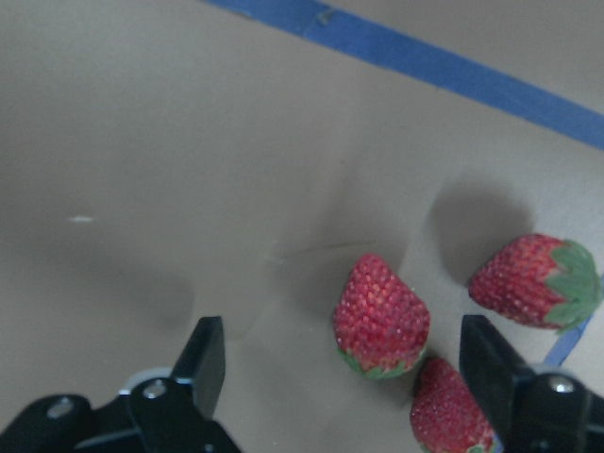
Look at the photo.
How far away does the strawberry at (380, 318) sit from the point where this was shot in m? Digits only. 0.135
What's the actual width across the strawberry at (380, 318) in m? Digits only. 0.031
